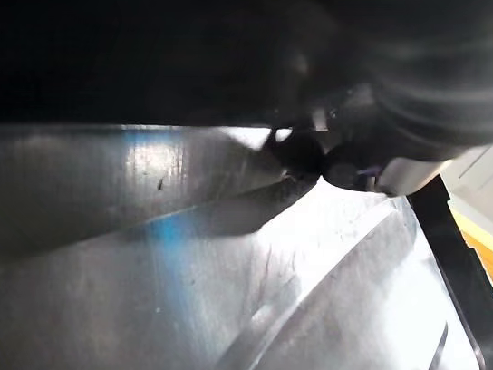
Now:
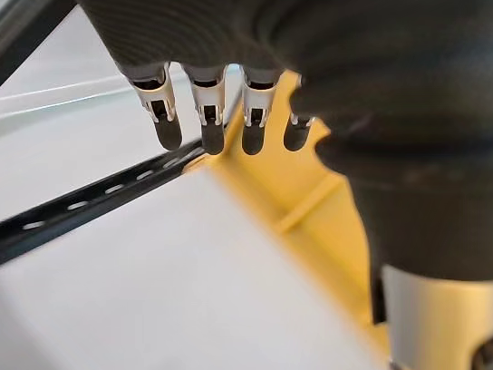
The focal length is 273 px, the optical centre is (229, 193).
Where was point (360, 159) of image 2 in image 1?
on the gripper
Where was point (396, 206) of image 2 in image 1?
on the gripper
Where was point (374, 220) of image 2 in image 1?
on the gripper
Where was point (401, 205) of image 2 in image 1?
on the gripper
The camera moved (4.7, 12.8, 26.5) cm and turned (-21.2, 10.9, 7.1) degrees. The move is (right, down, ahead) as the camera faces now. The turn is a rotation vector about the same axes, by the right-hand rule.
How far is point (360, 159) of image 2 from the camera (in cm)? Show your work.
Same point in image 1: it moves with the camera, so can't triangulate
Estimated depth ~ 6.3 cm
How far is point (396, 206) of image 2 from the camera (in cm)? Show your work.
Same point in image 1: it moves with the camera, so can't triangulate
Estimated depth ~ 6.1 cm
